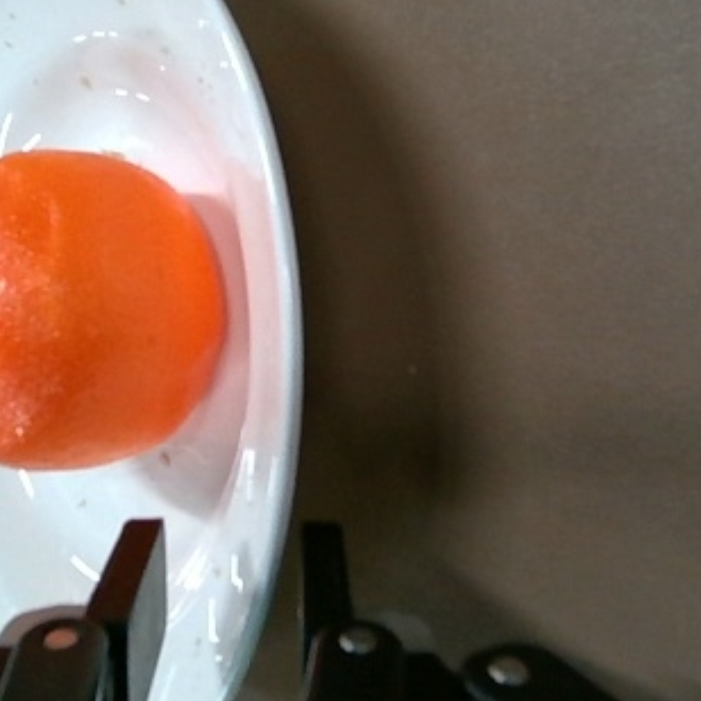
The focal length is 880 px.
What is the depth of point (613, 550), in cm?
14.1
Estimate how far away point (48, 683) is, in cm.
10.8
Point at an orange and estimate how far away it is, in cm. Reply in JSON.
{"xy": [66, 286], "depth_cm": 17.2}
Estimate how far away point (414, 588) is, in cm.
17.0
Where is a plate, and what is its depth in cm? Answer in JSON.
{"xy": [82, 35], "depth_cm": 23.9}
